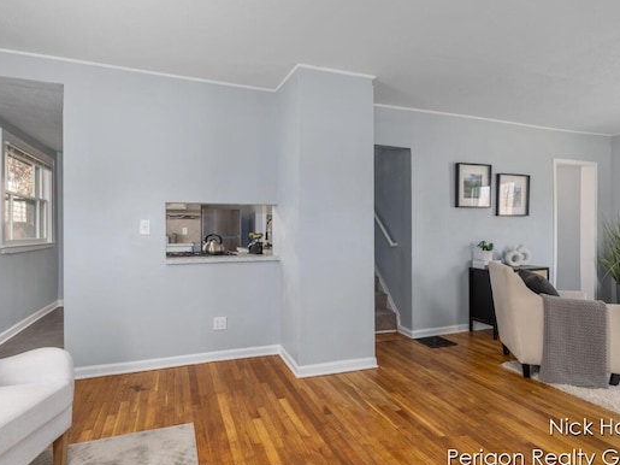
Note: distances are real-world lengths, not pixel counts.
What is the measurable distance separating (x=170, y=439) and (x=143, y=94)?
8.24 feet

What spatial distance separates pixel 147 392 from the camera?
8.81 feet

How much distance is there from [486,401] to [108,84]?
11.8 feet

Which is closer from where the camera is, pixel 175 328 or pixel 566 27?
pixel 566 27

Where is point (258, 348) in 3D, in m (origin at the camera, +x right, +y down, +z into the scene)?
(-0.47, 1.04, 3.44)

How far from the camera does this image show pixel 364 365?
10.5 ft

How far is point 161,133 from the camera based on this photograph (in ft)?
10.2

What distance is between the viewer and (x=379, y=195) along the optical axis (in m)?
4.78

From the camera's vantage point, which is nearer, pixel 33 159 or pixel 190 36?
pixel 190 36

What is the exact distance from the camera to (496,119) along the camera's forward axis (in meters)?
4.53

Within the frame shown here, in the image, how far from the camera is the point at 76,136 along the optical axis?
2.86 meters

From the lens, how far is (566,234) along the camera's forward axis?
5.97 metres

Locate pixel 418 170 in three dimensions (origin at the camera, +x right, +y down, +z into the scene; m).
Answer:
(1.16, -0.67, 4.15)

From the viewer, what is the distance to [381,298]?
453cm

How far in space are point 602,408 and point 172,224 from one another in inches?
151

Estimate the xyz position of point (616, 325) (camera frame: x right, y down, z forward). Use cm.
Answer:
(217, 66, 282)

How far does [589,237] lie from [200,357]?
17.6 feet

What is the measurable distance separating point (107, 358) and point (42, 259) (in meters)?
2.72

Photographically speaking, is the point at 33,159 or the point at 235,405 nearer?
the point at 235,405

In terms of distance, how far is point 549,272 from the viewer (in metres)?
4.82

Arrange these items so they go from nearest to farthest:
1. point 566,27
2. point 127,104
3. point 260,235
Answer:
1. point 566,27
2. point 127,104
3. point 260,235

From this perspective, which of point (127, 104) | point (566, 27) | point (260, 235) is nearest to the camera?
point (566, 27)

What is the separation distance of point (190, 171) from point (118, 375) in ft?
5.66
